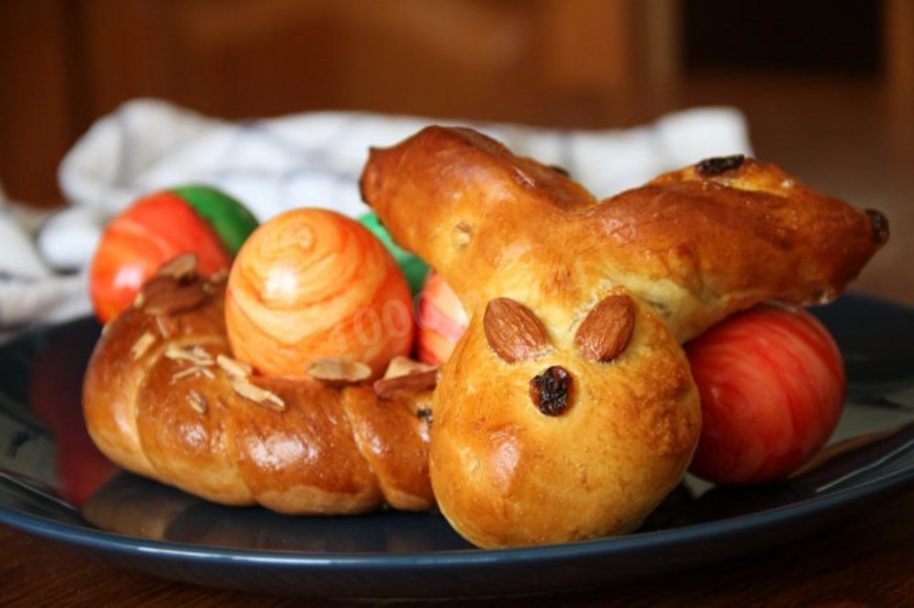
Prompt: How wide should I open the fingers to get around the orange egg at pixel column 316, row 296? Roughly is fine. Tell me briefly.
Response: 0.04 m or so.

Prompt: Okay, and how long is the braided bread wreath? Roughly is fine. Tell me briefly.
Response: Roughly 0.18 m.

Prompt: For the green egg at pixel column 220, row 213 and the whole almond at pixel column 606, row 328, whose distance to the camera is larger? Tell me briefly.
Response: The green egg.

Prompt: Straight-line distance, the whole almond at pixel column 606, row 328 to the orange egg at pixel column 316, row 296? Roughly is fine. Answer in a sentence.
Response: It's about 0.08 m.

